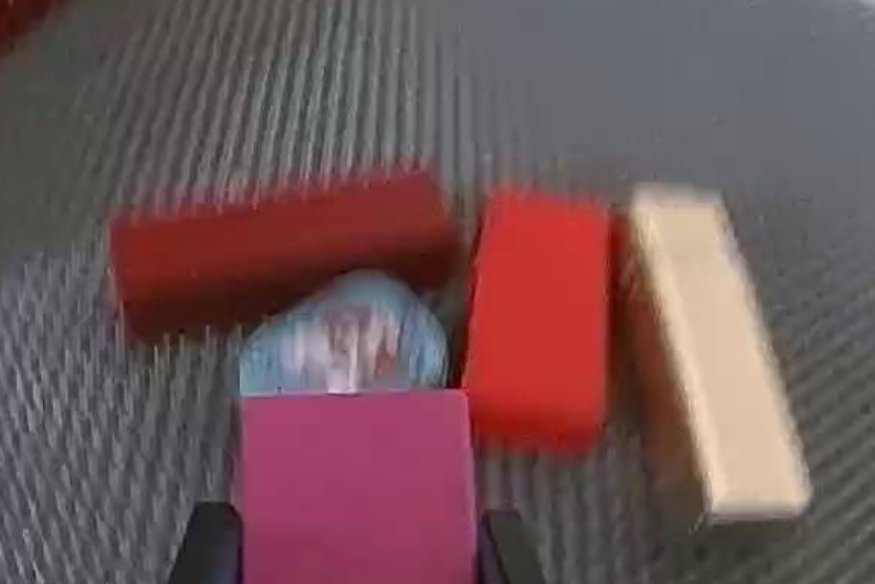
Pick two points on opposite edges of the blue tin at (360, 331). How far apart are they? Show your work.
Physical size ≈ 4.6 cm
Opposite edges: (243, 338), (444, 327)
Size in pixels = √((444 − 243)² + (338 − 327)²) = 201 px
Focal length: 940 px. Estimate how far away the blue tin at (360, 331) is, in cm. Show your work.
Depth = focal length × physical size ÷ size in pixels = 940 × 4.6 ÷ 201 = 21.5 cm
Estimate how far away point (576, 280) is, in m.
0.227
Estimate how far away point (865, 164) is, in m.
0.276
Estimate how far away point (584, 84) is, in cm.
29.1
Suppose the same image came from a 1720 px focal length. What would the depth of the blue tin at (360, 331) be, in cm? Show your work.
Depth = focal length × physical size ÷ size in pixels = 1720 × 4.6 ÷ 201 = 39.4 cm
